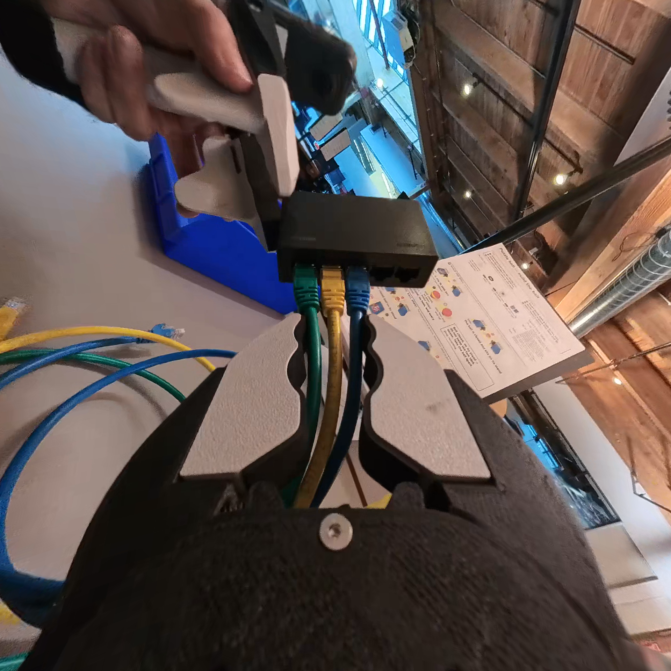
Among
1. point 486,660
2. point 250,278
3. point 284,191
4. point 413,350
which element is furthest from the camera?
point 250,278

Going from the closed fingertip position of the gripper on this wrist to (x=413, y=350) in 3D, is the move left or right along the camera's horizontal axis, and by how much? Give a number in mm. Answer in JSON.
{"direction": "right", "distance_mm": 28}

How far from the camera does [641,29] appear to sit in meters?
2.21

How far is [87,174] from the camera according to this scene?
302mm

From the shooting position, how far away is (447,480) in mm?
62

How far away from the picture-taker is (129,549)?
51mm

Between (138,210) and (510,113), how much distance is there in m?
5.53

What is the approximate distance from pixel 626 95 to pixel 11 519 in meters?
4.34

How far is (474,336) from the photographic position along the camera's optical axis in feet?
1.73

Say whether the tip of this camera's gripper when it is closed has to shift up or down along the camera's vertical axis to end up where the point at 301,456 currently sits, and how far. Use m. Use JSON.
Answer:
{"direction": "down", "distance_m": 0.040}

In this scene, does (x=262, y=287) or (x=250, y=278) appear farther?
(x=262, y=287)

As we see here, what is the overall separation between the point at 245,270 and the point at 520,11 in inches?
193.91

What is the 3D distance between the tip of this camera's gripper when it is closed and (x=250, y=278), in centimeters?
32.5

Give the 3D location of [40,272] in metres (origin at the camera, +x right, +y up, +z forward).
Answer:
(-0.224, 0.048, 0.214)

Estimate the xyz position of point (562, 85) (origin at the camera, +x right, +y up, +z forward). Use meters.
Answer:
(2.502, 2.756, 3.099)

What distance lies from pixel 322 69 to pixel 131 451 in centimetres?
31.6

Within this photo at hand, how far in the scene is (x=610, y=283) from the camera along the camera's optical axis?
288.5cm

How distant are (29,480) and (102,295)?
6.00 inches

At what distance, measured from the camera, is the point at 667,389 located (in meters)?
3.86

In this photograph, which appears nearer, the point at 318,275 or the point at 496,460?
the point at 496,460

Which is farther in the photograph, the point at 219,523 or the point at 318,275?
the point at 318,275

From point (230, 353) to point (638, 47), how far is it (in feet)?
13.14

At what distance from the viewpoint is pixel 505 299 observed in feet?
1.89

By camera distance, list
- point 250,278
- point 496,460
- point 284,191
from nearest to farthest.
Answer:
point 496,460
point 284,191
point 250,278

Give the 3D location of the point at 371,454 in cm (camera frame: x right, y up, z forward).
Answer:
(0.9, -3.1, 7.3)

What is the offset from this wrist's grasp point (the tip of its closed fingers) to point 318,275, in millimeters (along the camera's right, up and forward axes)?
(-9, 24, 6)

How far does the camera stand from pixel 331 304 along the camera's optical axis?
13.5 centimetres
